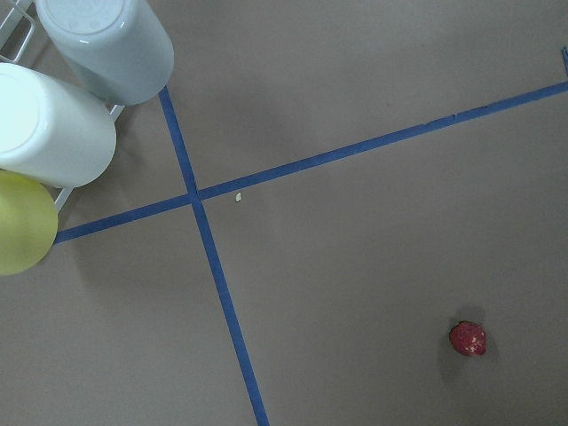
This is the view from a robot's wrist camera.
Camera-wise, the spot at pixel (35, 258) or the spot at pixel (109, 372), which is closer? Answer: the spot at pixel (35, 258)
Which is further into the scene, the spot at pixel (87, 164) or the spot at pixel (310, 407)? Answer: the spot at pixel (310, 407)
I want to know how far the spot at pixel (231, 27) is from the camera. A rough figure will do. Answer: about 40 cm
please estimate depth for the spot at pixel (469, 140)
A rough figure will do. Answer: about 41 cm
The spot at pixel (89, 202) is how far from the camera? A rough figure will do. Answer: about 38 cm
Can you measure the spot at pixel (35, 258) to the spot at pixel (89, 202)? A rough figure will do. Answer: about 10 cm
How far is the spot at pixel (310, 407) from the spot at pixel (87, 164)? A rough figure will do. Answer: about 28 cm
